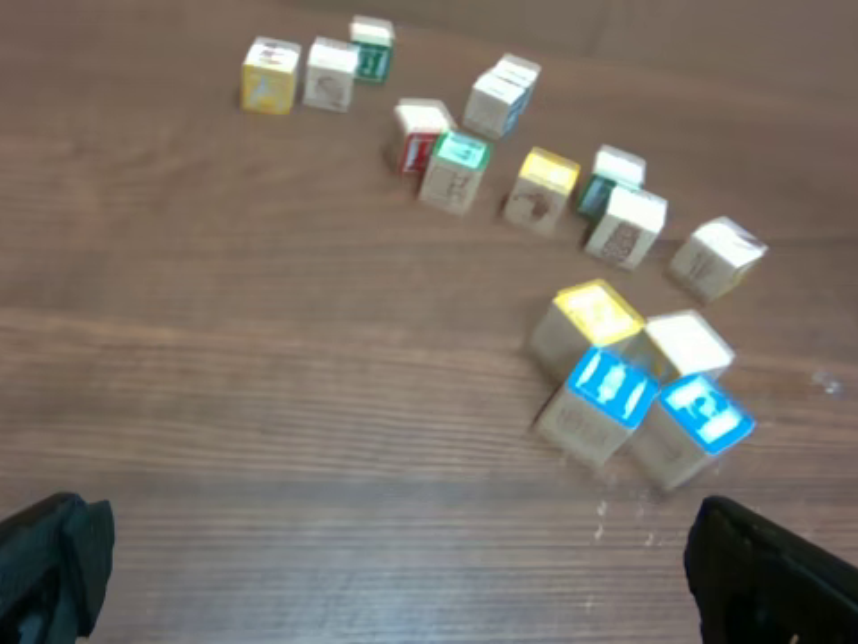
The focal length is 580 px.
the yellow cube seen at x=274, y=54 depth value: 0.358 m
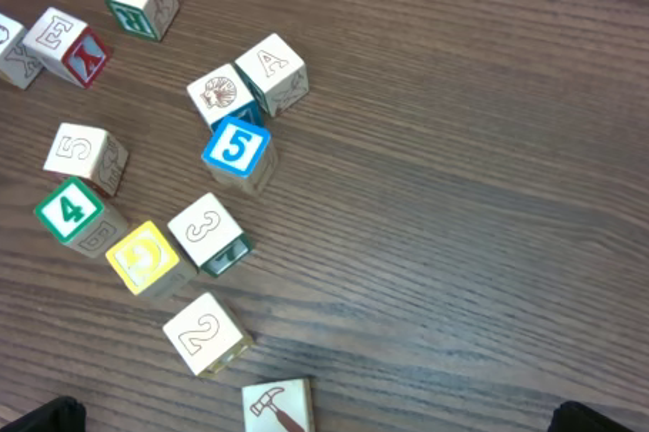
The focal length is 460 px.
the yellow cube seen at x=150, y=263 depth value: 0.239 m
